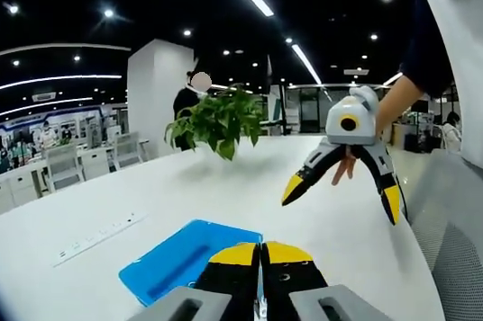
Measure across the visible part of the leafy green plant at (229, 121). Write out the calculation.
Physical size ~ 30.3 cm
Edges: (190, 146), (256, 104)
Size in the image = sqrt((256 - 190)**2 + (146 - 104)**2) = 78 px
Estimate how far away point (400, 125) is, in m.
4.19
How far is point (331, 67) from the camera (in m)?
5.12
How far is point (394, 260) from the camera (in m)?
0.20
